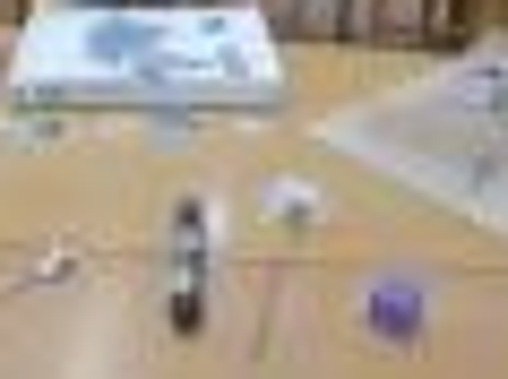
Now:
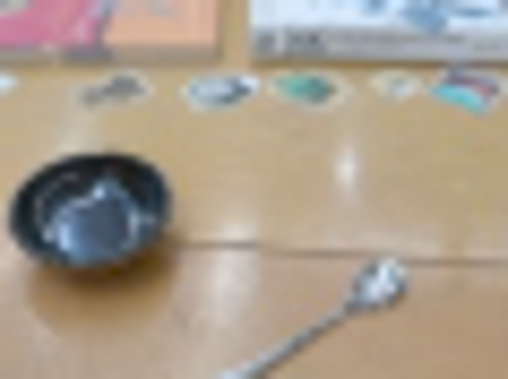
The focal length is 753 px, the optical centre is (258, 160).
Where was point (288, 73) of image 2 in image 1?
[36, 116]
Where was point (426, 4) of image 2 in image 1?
[156, 59]
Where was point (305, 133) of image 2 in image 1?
[34, 160]
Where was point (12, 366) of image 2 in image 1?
out of view
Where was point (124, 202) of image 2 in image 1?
out of view
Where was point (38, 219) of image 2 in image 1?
out of view
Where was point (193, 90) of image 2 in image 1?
out of view
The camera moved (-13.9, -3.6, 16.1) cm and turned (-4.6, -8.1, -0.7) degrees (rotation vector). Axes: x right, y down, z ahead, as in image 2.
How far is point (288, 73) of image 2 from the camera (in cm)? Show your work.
Same point in image 1: (36, 116)
Lens distortion: too large to triangulate
Estimated depth ≈ 59.4 cm
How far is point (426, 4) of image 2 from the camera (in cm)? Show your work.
Same point in image 1: (156, 59)
Lens distortion: too large to triangulate
Estimated depth ≈ 63.2 cm
